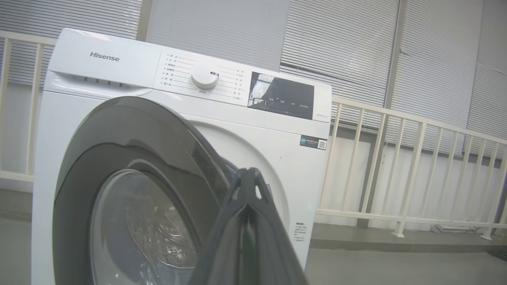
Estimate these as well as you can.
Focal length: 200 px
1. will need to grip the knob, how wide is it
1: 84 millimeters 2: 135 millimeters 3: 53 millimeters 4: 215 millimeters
3: 53 millimeters
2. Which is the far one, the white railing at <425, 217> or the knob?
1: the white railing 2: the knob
1: the white railing
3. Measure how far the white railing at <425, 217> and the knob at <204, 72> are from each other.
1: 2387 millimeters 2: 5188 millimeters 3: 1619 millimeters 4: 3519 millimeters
3: 1619 millimeters
